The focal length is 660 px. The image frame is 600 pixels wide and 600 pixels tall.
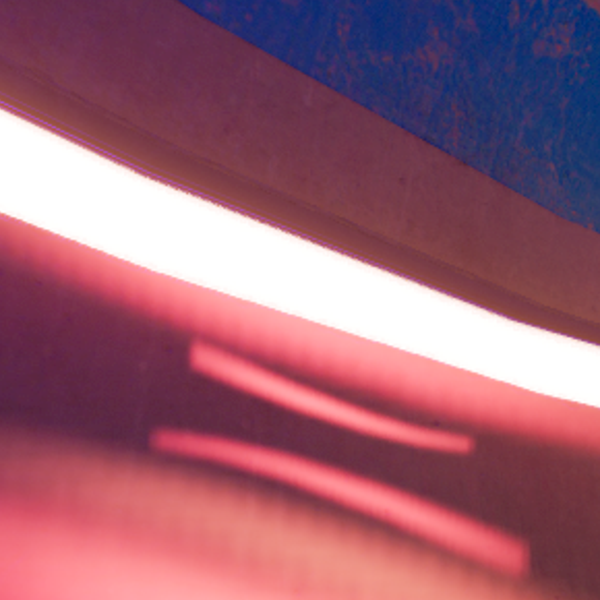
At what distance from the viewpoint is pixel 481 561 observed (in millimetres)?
4726

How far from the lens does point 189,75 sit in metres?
4.72

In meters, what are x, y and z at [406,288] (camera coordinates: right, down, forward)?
(0.97, -0.05, 6.09)

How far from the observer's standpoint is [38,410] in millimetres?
3500

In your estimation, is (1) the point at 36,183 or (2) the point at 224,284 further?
(2) the point at 224,284

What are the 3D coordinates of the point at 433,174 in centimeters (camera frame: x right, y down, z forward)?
(111, -96, 572)

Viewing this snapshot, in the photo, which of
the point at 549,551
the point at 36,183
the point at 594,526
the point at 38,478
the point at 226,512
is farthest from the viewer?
the point at 594,526

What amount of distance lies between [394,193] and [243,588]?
3276 mm

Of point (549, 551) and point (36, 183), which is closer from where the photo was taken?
point (36, 183)

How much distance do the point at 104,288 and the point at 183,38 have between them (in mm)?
1743

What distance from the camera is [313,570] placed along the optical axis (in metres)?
3.93

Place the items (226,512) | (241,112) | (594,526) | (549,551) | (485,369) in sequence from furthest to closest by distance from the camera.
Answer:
(485,369) > (594,526) > (549,551) > (241,112) > (226,512)

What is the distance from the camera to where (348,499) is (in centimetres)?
435

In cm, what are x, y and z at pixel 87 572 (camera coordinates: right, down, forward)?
(-108, 140, 322)

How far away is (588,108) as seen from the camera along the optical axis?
647cm

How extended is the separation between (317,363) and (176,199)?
1.56m

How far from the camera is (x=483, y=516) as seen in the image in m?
4.97

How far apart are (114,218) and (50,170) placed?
47 cm

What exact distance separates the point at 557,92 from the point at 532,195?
88 centimetres

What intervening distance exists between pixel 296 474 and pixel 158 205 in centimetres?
216

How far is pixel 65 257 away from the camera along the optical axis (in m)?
3.99

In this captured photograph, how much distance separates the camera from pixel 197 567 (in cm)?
355

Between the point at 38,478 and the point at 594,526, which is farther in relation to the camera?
the point at 594,526
